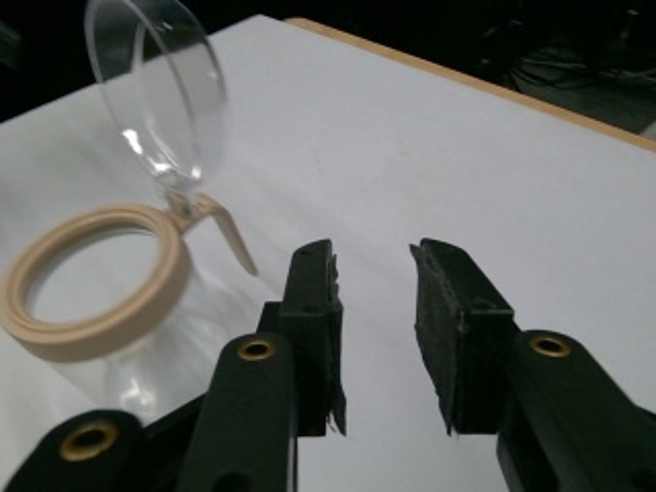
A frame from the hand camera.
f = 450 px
Input: Could you check if the jar at x=95, y=285 is closer to the camera than 57 cm? Yes or no?
Output: yes
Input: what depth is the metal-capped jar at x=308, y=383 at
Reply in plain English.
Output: This photo doesn't show any metal-capped jar.
